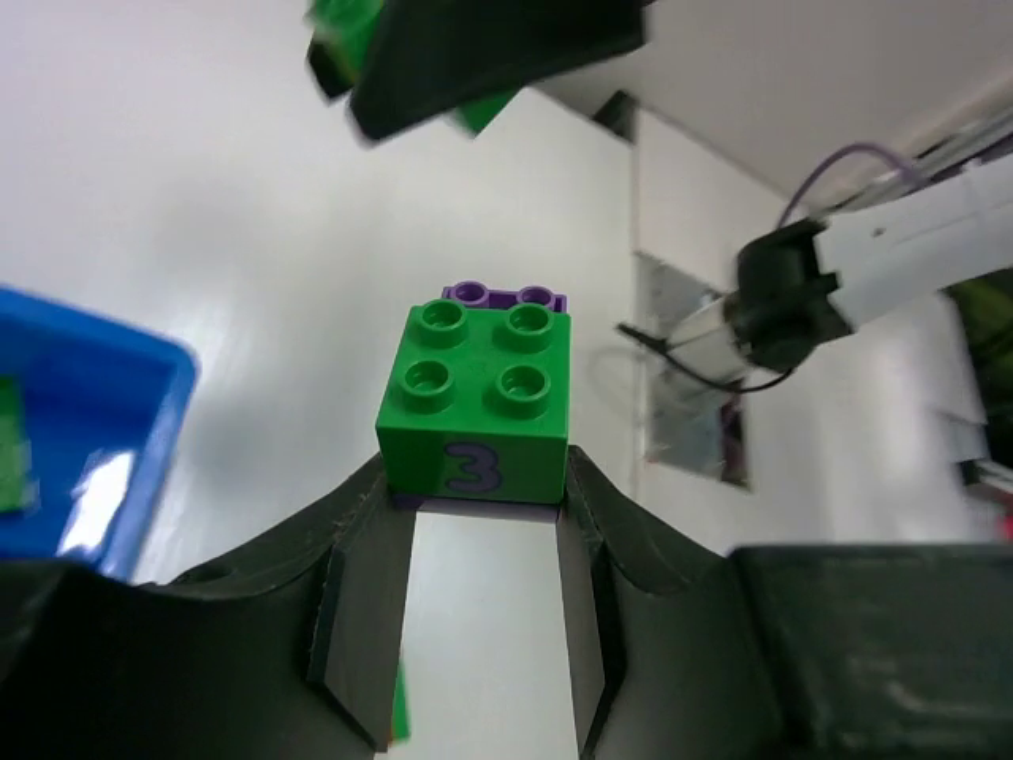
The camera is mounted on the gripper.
is the green brick at (472, 423) over 7 cm wide No.
Work out how far the blue tray is from the camera's viewpoint. (in centimeters) No need to be exact. 28 cm.
Estimate the distance from the camera to the green brick at (472, 423). (in centimeters) No need to be exact. 10 cm.
